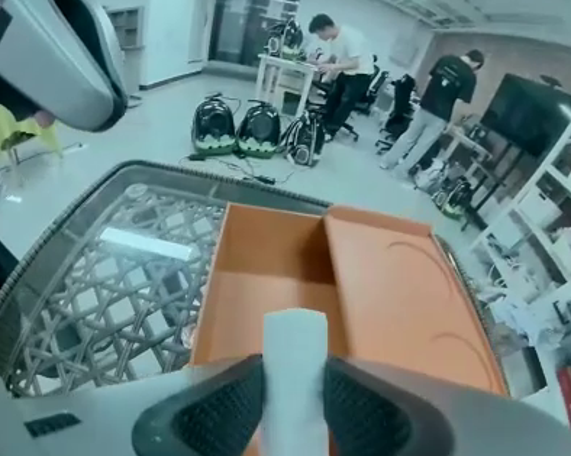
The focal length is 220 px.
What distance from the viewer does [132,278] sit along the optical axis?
0.20m

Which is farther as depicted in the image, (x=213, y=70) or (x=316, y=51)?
(x=213, y=70)

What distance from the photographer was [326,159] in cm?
222.5

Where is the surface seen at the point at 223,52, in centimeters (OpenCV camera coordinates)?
(-148.0, -421.2, 445.6)

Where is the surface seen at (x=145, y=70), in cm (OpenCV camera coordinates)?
(-217.3, -250.2, 273.2)

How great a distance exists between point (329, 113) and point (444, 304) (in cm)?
281.6

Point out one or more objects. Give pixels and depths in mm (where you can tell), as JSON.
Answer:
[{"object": "white cylinder", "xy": [294, 371]}, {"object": "orange box", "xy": [397, 300], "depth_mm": 157}]

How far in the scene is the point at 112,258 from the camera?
0.21m

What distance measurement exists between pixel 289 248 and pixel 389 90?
18.092ft

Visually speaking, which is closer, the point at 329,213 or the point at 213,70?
the point at 329,213

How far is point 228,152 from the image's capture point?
5.750 feet

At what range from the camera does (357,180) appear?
206.6 centimetres

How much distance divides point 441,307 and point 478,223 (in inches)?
117.18

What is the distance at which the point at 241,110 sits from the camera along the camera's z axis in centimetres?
277.0

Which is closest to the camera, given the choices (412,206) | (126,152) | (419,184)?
(126,152)

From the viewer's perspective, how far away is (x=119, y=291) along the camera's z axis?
18.9cm

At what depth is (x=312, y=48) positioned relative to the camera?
3781 mm

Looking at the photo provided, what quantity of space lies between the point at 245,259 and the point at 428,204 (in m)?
2.46
